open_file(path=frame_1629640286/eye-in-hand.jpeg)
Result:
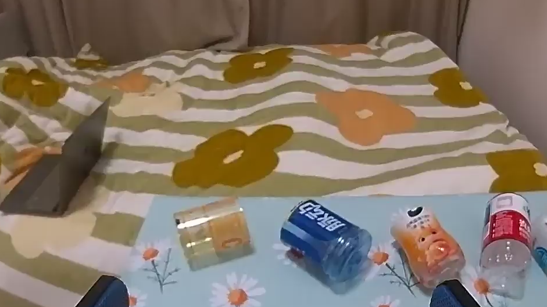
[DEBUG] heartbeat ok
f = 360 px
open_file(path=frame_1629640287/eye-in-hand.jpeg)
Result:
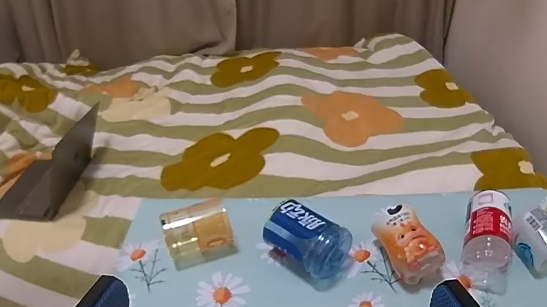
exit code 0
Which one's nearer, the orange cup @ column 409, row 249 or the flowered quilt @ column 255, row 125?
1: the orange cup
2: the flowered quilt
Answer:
1
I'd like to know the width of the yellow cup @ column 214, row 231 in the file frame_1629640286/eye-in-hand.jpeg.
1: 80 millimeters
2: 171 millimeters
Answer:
1
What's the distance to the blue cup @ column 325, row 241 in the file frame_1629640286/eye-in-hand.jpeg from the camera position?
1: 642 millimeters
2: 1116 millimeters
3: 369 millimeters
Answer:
3
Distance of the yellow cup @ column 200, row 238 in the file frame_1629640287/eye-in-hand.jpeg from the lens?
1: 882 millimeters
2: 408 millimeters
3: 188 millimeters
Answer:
2
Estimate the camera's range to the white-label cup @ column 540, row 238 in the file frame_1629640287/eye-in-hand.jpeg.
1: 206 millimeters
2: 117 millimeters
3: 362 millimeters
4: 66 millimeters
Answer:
3
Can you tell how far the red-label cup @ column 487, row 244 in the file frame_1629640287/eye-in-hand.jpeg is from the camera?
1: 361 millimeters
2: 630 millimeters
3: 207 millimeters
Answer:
1
